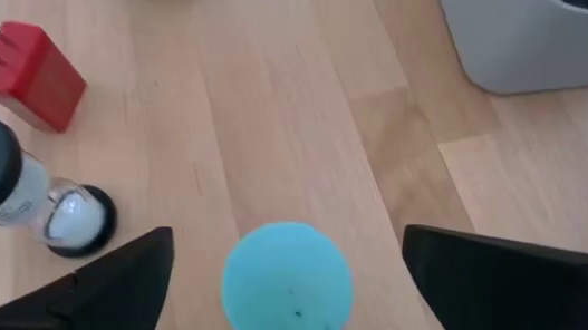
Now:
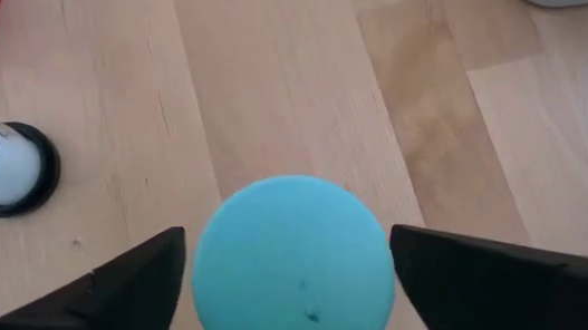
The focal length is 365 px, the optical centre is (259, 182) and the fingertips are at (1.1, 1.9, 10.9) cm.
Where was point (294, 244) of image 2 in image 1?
[287, 265]
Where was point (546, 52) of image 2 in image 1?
[504, 129]
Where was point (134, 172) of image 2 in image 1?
[173, 221]
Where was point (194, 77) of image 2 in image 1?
[221, 150]
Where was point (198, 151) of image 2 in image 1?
[223, 205]
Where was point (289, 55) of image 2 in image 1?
[295, 133]
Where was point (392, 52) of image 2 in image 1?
[377, 130]
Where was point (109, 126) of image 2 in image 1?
[156, 188]
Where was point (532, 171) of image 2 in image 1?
[498, 224]
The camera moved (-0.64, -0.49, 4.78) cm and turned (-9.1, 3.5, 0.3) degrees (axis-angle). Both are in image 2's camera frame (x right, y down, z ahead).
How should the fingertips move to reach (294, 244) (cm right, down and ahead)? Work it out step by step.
Same point in image 1: (287, 265)
Lens distortion: small
Corrected for the turn = (287, 265) rotated by (9.1, -3.5, -0.3) degrees = (264, 205)
Shift in y = 205 − 244 = -39 px
Pixels from centre = 205 − 182 = 23 px
Depth = (focal length × move down − pixels from centre × move ahead) / shift = (365 × (-0.49) − 23 × 4.78) / (-39) = (-178.85 − 109.94) / (-39) = -288.79 / (-39) = 7.4 cm
Right of the camera = (x − centre x) × depth / focal length = (294 − 259) × 7.4 / 365 = 0.7 cm
Down from the camera = (y − centre y) × depth / focal length = (244 − 182) × 7.4 / 365 = 1.3 cm
Offset = (right, down, depth) − fingertips = (0.7, 1.3, 7.4) − (1.1, 1.9, 10.9) = (-0.4, -0.6, -3.5) cm
Between the fingers? maybe
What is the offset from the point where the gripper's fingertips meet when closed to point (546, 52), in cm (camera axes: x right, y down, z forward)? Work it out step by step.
Same point in image 1: (504, 129)
Lens distortion: small
Corrected for the turn = (504, 129) rotated by (9.1, -3.5, -0.3) degrees = (480, 70)
Shift in x = 480 − 546 = -66 px
Pixels from centre = 480 − 259 = 221 px
Depth = (focal length × move right − pixels from centre × move ahead) / shift = (365 × (-0.64) − 221 × 4.78) / (-66) = (-233.6 − 1056.38) / (-66) = -1289.98 / (-66) = 19.5 cm
Right of the camera ≈ 15.5 cm
Down from the camera ≈ -7.0 cm
Offset = (right, down, depth) − fingertips = (15.5, -7.0, 19.5) − (1.1, 1.9, 10.9) = (14.4, -8.9, 8.6) cm
Between the fingers? no
